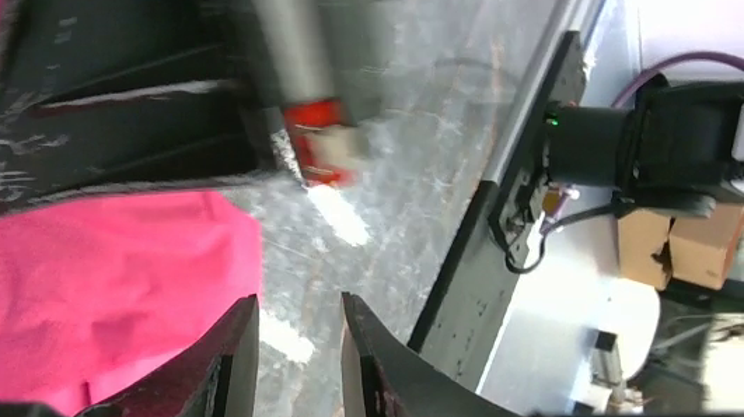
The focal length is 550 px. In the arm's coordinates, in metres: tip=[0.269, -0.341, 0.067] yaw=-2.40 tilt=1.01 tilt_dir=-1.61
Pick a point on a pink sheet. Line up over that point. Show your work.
Pink sheet: at (53, 305)
Going straight down, the gripper lands at: (166, 266)
Gap right in the picture: about -0.039 m
Gap up in the picture: about -0.003 m
Picture right, in the arm's axes = (cos(yaw), sin(yaw)) = (cos(-2.40), sin(-2.40)) = (-0.737, -0.675)
Picture up, in the arm's axes = (-sin(yaw), cos(yaw)) = (0.675, -0.737)
Move = gap right * picture right + gap up * picture up = -0.039 * (-0.737, -0.675) + (-0.003) * (0.675, -0.737) = (0.027, 0.029) m
Target = tip + move = (0.269, -0.341) + (0.027, 0.029) = (0.296, -0.312) m
Distance to move = sqrt(0.027^2 + 0.029^2) = 0.040 m
Lined up before moving (within 0.02 m)? 0.040 >= 0.02, so no
